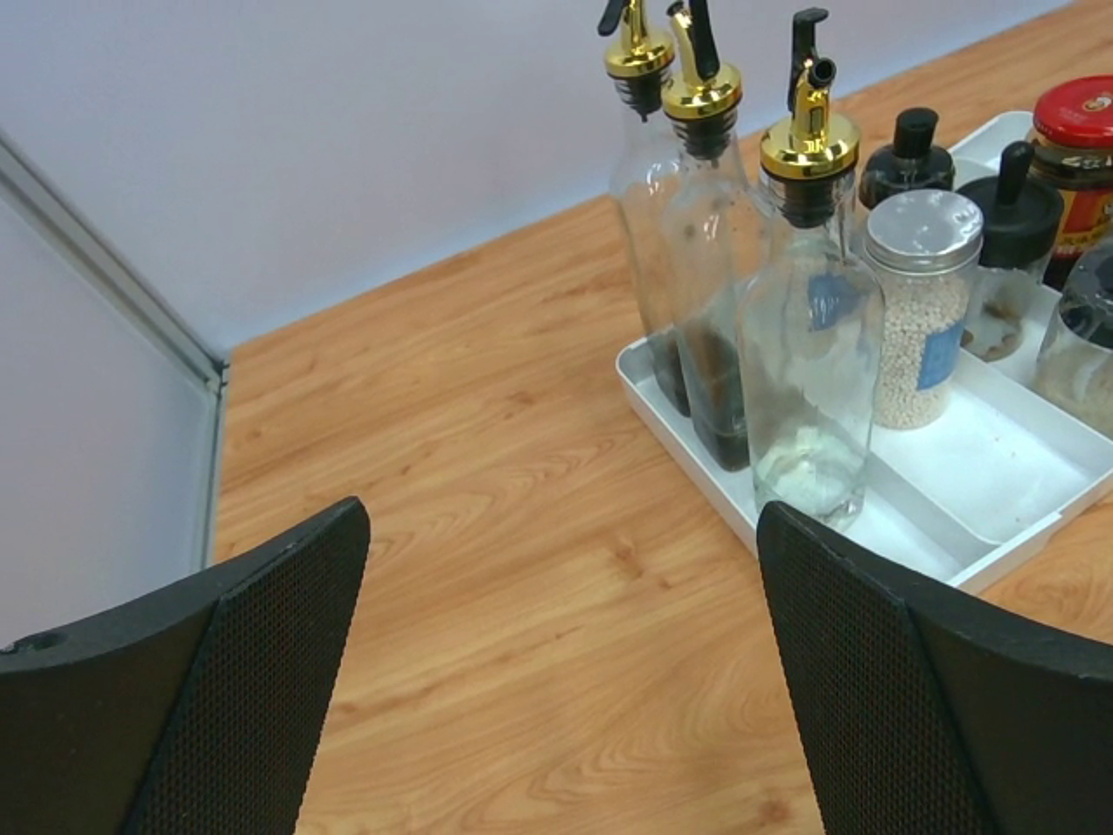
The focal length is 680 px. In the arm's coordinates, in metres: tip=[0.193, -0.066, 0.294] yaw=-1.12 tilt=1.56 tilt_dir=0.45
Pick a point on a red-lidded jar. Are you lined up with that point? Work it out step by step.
Red-lidded jar: pixel (1072, 126)
Where the gripper would land, going straight down: (711, 793)
Offset right in the picture ≈ 0.270 m
Offset up in the picture ≈ 0.309 m
Picture right, in the arm's axes = (cos(yaw), sin(yaw)) = (cos(-1.12), sin(-1.12)) = (0.436, -0.900)
Picture up, in the arm's axes = (-sin(yaw), cos(yaw)) = (0.900, 0.436)
Move = offset right * picture right + offset up * picture up = 0.270 * (0.436, -0.900) + 0.309 * (0.900, 0.436) = (0.396, -0.108) m
Goal = tip + move = (0.193, -0.066) + (0.396, -0.108) = (0.589, -0.174) m
Distance to move = sqrt(0.396^2 + (-0.108)^2) = 0.410 m
Lined up (within 0.02 m)? 0.410 >= 0.02, so no
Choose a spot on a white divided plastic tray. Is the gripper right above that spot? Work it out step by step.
White divided plastic tray: pixel (971, 491)
Where the gripper would land, going straight down: (711, 793)
Offset right in the picture ≈ 0.182 m
Offset up in the picture ≈ 0.156 m
Picture right, in the arm's axes = (cos(yaw), sin(yaw)) = (cos(-1.12), sin(-1.12)) = (0.436, -0.900)
Picture up, in the arm's axes = (-sin(yaw), cos(yaw)) = (0.900, 0.436)
Move = offset right * picture right + offset up * picture up = 0.182 * (0.436, -0.900) + 0.156 * (0.900, 0.436) = (0.220, -0.096) m
Goal = tip + move = (0.193, -0.066) + (0.220, -0.096) = (0.413, -0.162) m
Distance to move = sqrt(0.220^2 + (-0.096)^2) = 0.240 m
Lined up (within 0.02 m)? 0.240 >= 0.02, so no
